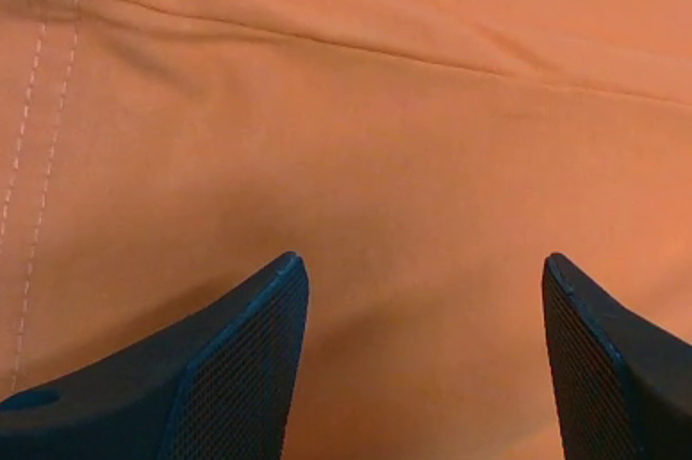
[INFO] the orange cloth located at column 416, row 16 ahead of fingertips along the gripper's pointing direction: 3.0 inches
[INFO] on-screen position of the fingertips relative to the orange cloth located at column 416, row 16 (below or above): Below
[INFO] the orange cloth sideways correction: Left 0.1 inches
